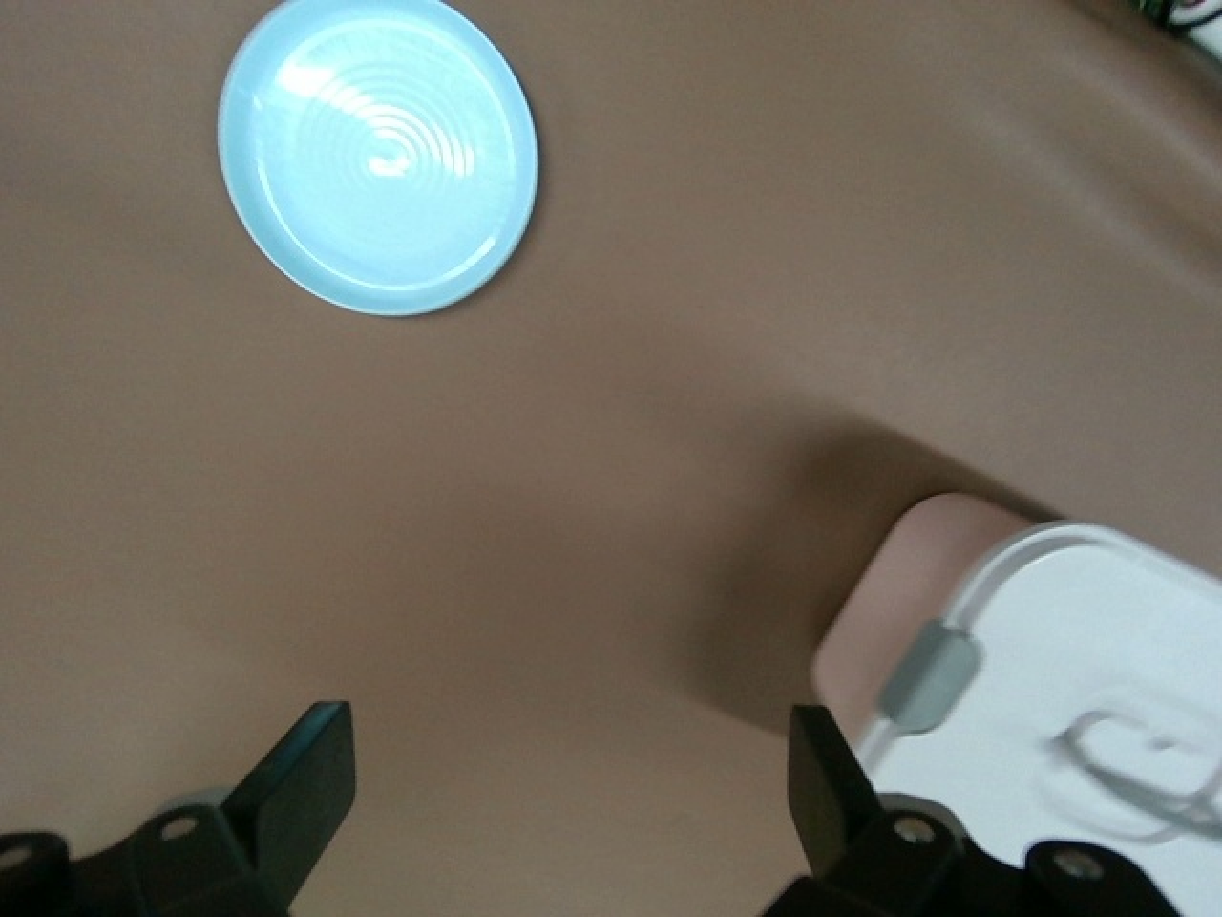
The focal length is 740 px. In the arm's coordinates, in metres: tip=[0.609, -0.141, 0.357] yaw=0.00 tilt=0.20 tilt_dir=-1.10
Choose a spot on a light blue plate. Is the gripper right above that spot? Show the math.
Light blue plate: pixel (379, 148)
Spot straight below the gripper: (554, 422)
Offset right in the image ≈ -0.099 m
Offset up in the image ≈ 0.178 m
Image right, in the arm's axes = (cos(yaw), sin(yaw)) = (cos(0.00), sin(0.00)) = (1.000, 0.000)
Image up, in the arm's axes = (-sin(yaw), cos(yaw)) = (0.000, 1.000)
Move = offset right × image right + offset up × image up = -0.099 × (1.000, 0.000) + 0.178 × (0.000, 1.000) = (-0.099, 0.178) m
New position = tip + move = (0.609, -0.141) + (-0.099, 0.178) = (0.510, 0.037) m
Distance to move = √((-0.099)² + 0.178²) = 0.204 m
Lined up (within 0.02 m)? 0.204 ≥ 0.02, so no
